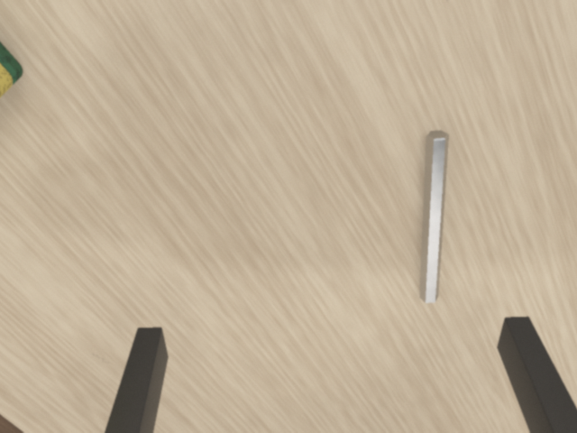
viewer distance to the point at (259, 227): 18.8 cm.
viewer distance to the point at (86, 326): 21.4 cm.
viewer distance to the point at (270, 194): 18.0 cm.
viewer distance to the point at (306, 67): 15.7 cm.
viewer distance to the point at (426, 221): 18.0 cm.
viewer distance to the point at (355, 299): 20.5 cm.
